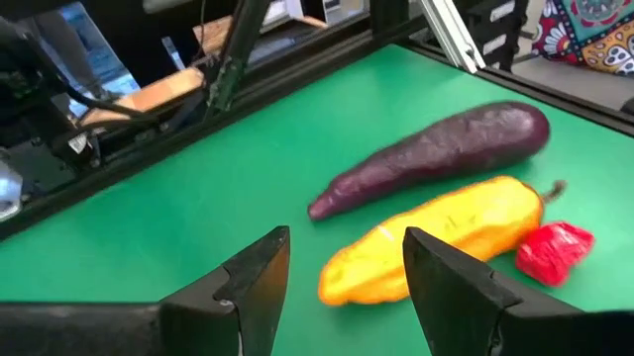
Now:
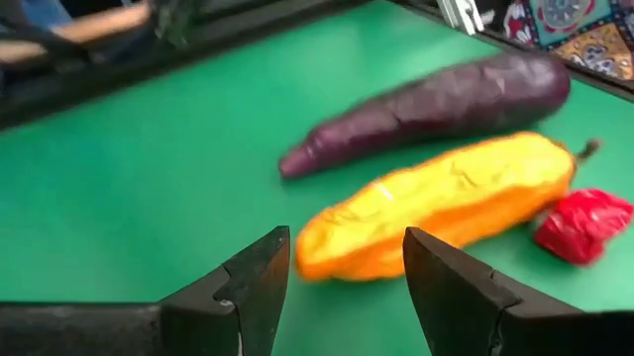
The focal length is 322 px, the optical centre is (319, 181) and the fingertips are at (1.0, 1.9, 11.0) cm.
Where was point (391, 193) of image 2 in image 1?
[392, 234]
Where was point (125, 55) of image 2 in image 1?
[185, 123]
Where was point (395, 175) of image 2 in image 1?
[396, 219]
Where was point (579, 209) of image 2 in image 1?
[545, 241]
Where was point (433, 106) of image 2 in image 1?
[426, 157]
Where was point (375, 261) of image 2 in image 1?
[381, 288]
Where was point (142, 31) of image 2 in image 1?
[196, 103]
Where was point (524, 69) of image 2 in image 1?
[502, 119]
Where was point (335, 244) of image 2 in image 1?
[350, 276]
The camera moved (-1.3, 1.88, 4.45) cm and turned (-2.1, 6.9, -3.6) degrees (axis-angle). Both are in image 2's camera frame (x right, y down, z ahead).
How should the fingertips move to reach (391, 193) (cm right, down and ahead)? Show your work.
Match in image 1: (392, 234)
Lens distortion: small
Without the rotation = (392, 234) rotated by (2.1, -6.9, 3.6) degrees = (349, 224)
Shift in x = 349 - 391 = -42 px
Pixels from centre = 349 - 319 = 30 px
Depth = (focal length * move right - pixels from centre * move ahead) / shift = (322 * (-1.3) - 30 * 4.45) / (-42) = (-418.6 - 133.5) / (-42) = -552.1 / (-42) = 13.1 cm
Right of the camera = (x - centre x) * depth / focal length = (391 - 319) * 13.1 / 322 = 2.9 cm
Down from the camera = (y - centre y) * depth / focal length = (193 - 181) * 13.1 / 322 = 0.5 cm
Offset = (right, down, depth) - fingertips = (2.9, 0.5, 13.1) - (1.0, 1.9, 11.0) = (1.9, -1.4, 2.1) cm
Is that point where the fingertips would close? no
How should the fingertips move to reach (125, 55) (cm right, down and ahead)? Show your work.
Match in image 1: (185, 123)
Lens distortion: small
Without the rotation = (185, 123) rotated by (2.1, -6.9, 3.6) degrees = (140, 97)
Shift in y = 97 - 55 = 42 px
Pixels from centre = 97 - 181 = -84 px
Depth = (focal length * move down - pixels from centre * move ahead) / shift = (322 * 1.88 - (-84) * 4.45) / 42 = (605.36 - (-373.8)) / 42 = 979.16 / 42 = 23.3 cm
Right of the camera ~ -14.3 cm
Down from the camera ~ -9.2 cm
Offset = (right, down, depth) - fingertips = (-14.3, -9.2, 23.3) - (1.0, 1.9, 11.0) = (-15.3, -11.1, 12.3) cm
Is that point where the fingertips would close? no
